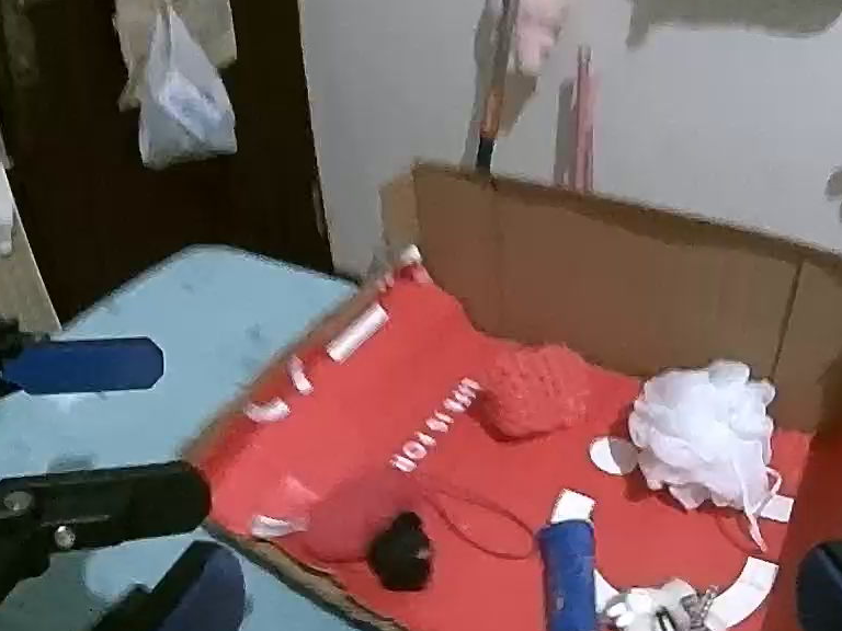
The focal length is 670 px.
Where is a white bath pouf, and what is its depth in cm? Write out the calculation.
Pixel: (707, 433)
Opposite edges: (682, 506), (750, 373)
Apparent size = √((750 - 682)² + (506 - 373)²) = 149 px
True size ≈ 8.9 cm
Distance = focal length · true size / apparent size = 670 · 8.9 / 149 = 40.0 cm
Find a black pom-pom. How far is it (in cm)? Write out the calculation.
Pixel: (402, 548)
Opposite edges: (386, 524), (417, 592)
Apparent size = √((417 - 386)² + (592 - 524)²) = 75 px
True size ≈ 4.0 cm
Distance = focal length · true size / apparent size = 670 · 4.0 / 75 = 35.7 cm
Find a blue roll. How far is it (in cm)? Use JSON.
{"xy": [568, 581], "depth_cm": 34.0}
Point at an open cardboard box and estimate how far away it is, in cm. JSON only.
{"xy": [625, 263], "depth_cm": 44.2}
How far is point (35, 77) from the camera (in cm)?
92.5
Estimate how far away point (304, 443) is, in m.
0.418
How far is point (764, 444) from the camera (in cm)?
38.9
